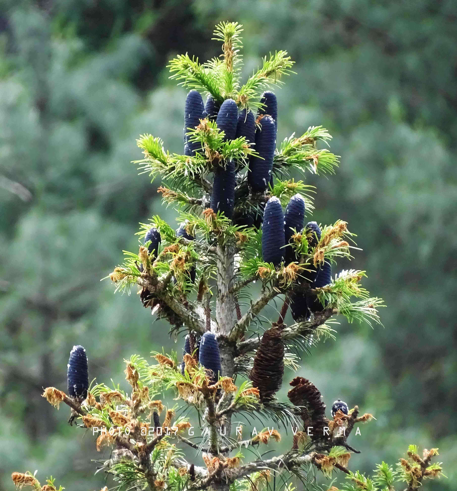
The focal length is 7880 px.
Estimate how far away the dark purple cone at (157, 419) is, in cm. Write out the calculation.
Edges: (154, 411), (156, 428)
Actual size ≈ 2.6 cm
Size in pixels = sqrt((156 - 154)^2 + (428 - 411)^2) = 17 px
Depth = focal length * actual size / size in pixels = 7880 * 2.6 / 17 = 1205.2 cm
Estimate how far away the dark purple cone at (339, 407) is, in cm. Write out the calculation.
Edges: (346, 403), (332, 416)
Actual size ≈ 3.0 cm
Size in pixels = sqrt((346 - 332)^2 + (416 - 403)^2) = 19 px
Depth = focal length * actual size / size in pixels = 7880 * 3.0 / 19 = 1244.2 cm
